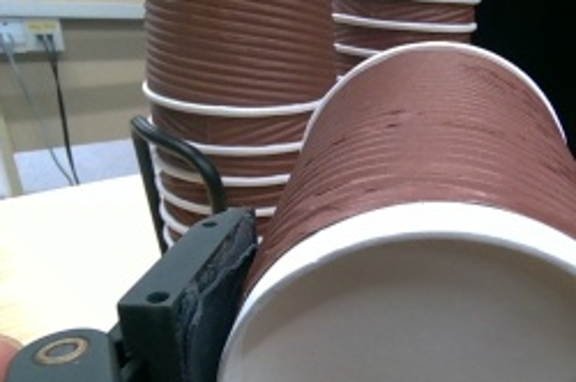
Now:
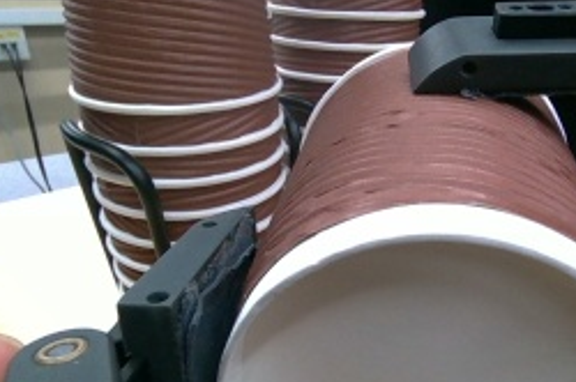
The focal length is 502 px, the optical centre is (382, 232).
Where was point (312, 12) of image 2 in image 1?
[370, 22]
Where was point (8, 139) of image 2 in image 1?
[38, 127]
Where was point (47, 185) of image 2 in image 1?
[73, 174]
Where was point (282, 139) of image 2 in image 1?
hidden
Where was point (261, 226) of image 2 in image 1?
hidden
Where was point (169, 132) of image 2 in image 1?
[239, 132]
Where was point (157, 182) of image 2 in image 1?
[225, 180]
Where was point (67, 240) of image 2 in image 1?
[111, 230]
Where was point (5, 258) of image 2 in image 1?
[53, 245]
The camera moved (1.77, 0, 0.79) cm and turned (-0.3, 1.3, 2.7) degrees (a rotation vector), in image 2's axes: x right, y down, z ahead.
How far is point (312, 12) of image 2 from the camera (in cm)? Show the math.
Same point in image 1: (370, 22)
Lens distortion: small
Without the rotation = (370, 22) rotated by (0.3, -1.3, -2.7) degrees = (349, 20)
Shift in x = 349 - 312 = 37 px
Pixels from centre = 349 - 382 = -33 px
Depth = (focal length * move right - pixels from centre * move ahead) / shift = (502 * 1.77 - (-33) * 0.79) / 37 = (888.54 - (-26.07)) / 37 = 914.61 / 37 = 24.7 cm
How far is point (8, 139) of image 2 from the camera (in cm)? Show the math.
Same point in image 1: (38, 127)
Lens distortion: small
Without the rotation = (38, 127) rotated by (0.3, -1.3, -2.7) degrees = (16, 139)
Shift in x = 16 - 8 = 8 px, too small to triangulate
Estimated depth ~ 134.7 cm
